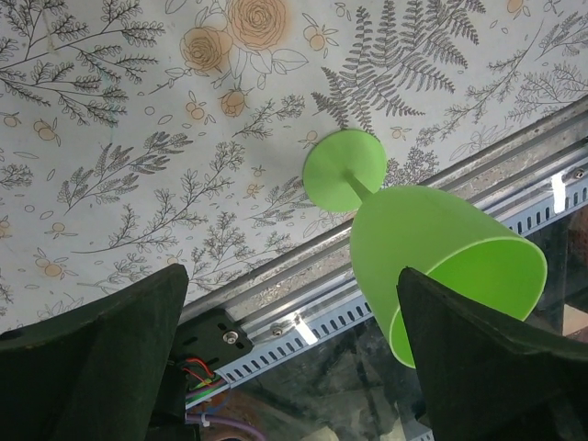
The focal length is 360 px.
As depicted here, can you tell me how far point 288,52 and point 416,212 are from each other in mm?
151

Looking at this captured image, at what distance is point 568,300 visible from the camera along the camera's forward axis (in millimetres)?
490

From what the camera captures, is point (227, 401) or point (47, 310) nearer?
point (47, 310)

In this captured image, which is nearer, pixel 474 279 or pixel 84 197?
pixel 474 279

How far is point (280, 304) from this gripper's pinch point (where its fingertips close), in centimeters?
22.8

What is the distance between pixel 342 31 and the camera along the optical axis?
0.248 metres

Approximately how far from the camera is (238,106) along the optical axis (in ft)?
0.846

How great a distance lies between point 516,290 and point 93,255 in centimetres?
30.2

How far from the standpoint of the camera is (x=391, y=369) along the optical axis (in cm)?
47.1

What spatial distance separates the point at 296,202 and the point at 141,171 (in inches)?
4.94

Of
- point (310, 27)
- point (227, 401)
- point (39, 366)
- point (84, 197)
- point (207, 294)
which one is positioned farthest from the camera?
point (227, 401)

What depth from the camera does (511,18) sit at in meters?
0.271

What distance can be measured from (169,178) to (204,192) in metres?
0.028

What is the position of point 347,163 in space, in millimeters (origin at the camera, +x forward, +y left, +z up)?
(300, -43, 51)

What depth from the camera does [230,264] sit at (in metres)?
0.328

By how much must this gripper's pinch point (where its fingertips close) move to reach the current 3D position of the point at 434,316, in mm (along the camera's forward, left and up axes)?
(-41, -46, -9)

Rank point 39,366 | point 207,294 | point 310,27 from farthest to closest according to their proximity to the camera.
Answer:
1. point 207,294
2. point 310,27
3. point 39,366

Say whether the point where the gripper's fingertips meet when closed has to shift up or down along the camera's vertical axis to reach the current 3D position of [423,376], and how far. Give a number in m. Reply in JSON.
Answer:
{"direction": "down", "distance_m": 0.031}

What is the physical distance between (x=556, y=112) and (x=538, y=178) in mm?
67

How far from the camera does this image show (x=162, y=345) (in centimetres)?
12.2

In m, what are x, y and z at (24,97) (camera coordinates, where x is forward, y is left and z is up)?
(0.224, 0.173, 0.081)

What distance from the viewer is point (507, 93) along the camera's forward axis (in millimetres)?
303

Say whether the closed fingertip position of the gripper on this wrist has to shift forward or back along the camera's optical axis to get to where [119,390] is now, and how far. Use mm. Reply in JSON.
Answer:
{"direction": "back", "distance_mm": 56}

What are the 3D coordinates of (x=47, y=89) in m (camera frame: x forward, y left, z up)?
(0.225, 0.159, 0.087)

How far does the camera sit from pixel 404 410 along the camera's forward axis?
0.534m

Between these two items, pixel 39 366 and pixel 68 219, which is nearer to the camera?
pixel 39 366

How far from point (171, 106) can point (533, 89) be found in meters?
0.302
